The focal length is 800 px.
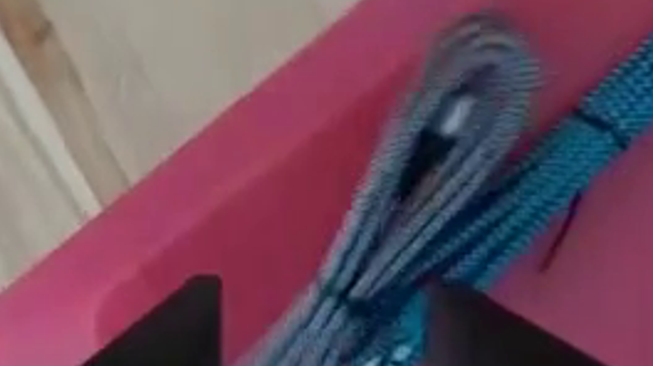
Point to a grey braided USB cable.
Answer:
[443,142]

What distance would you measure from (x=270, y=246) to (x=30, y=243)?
80mm

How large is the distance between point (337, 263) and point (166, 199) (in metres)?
0.065

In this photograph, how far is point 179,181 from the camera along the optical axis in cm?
24.3

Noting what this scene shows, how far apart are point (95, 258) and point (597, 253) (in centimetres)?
14.9

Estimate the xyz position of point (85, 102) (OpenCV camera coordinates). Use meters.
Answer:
(-0.076, -0.025, 0.246)

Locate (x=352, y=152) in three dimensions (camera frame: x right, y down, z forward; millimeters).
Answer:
(7, -9, 234)

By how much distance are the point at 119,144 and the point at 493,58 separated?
0.378ft

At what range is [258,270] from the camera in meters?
0.241

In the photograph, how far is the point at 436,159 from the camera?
0.207 m

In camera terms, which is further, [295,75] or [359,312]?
[295,75]

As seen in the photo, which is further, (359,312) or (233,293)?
(233,293)

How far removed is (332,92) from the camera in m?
0.234

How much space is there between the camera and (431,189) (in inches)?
8.07

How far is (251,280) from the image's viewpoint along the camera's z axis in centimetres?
24.1

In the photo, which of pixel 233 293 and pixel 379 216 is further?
pixel 233 293

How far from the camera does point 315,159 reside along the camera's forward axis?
23.6cm

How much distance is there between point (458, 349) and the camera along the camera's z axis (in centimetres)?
8.8
